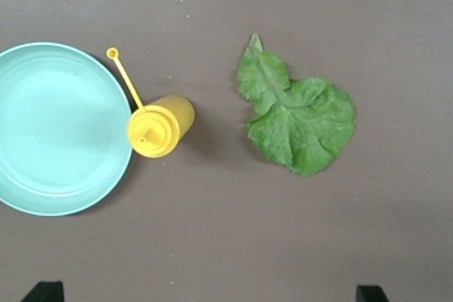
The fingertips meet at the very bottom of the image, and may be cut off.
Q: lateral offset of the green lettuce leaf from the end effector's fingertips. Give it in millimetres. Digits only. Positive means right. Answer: 78
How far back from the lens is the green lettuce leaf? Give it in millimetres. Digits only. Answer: 572
